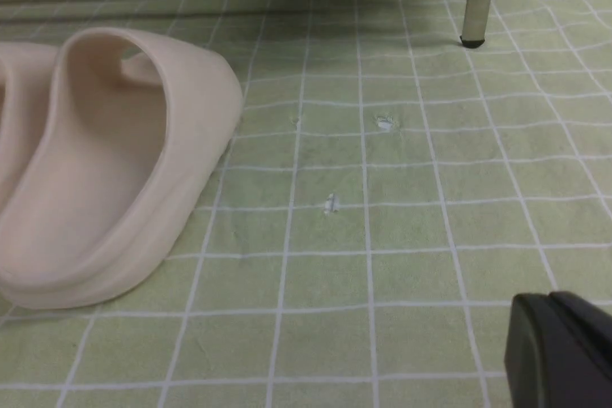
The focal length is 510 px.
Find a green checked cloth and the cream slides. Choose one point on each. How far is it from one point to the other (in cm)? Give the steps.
Green checked cloth: pixel (330, 340), depth ≈ 26.0 cm
Cream slides: pixel (193, 96), depth ≈ 33.9 cm
Gap across the image ≈ 16.7 cm
Depth gap = 33.9 - 26.0 = 7.9 cm
Straight-line distance = √(gap across the image² + depth gap²) = √(16.7² + 7.9²) = 18.5 cm
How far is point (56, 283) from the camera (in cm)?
26.5
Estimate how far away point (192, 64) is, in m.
0.355
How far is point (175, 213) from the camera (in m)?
0.311
